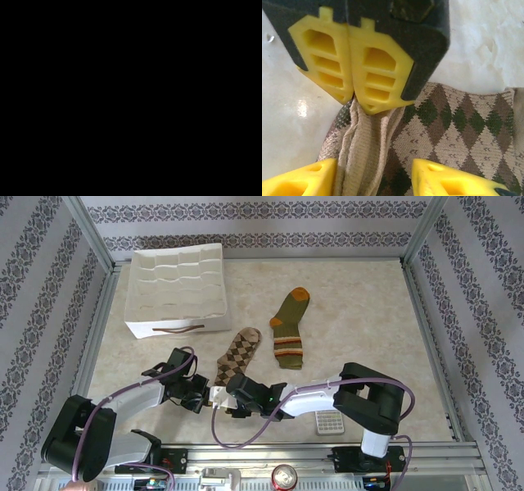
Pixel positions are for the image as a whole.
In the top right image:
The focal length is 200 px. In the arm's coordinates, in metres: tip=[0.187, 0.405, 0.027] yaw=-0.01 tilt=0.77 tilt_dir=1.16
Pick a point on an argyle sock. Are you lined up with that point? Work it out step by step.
Argyle sock: at (463, 128)
Going straight down, the gripper lands at: (373, 168)
Gap right in the image ≈ 0.064 m
Gap up in the image ≈ 0.022 m
Image right, in the arm's axes = (cos(yaw), sin(yaw)) = (cos(-0.01), sin(-0.01)) = (1.000, -0.010)
Image up, in the arm's axes = (-sin(yaw), cos(yaw)) = (0.010, 1.000)
Move = gap right × image right + gap up × image up = 0.064 × (1.000, -0.010) + 0.022 × (0.010, 1.000) = (0.064, 0.021) m
Target = tip + move = (0.187, 0.405) + (0.064, 0.021) = (0.251, 0.426) m
Distance to move = √(0.064² + 0.021²) = 0.067 m
Lined up (within 0.02 m)? 0.067 ≥ 0.02, so no
